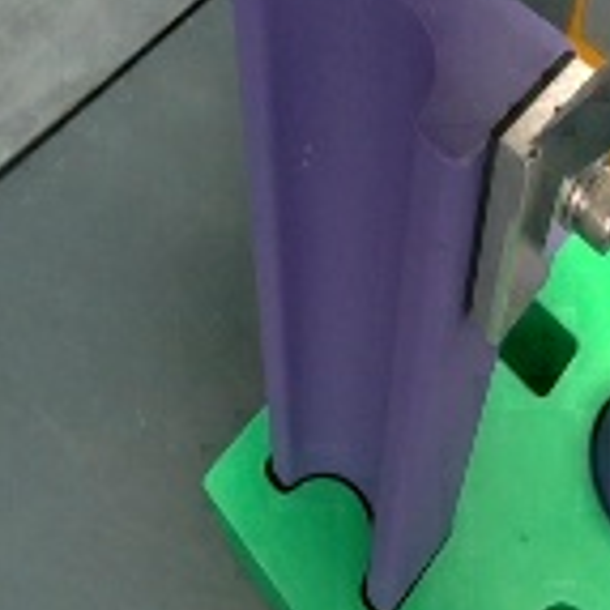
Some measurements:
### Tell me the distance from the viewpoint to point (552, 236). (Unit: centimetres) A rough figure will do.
12 centimeters

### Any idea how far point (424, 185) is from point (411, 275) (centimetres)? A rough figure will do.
2 centimeters

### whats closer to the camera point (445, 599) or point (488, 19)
point (488, 19)

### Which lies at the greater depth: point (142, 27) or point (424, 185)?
point (142, 27)

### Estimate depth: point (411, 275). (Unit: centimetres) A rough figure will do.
13 centimeters

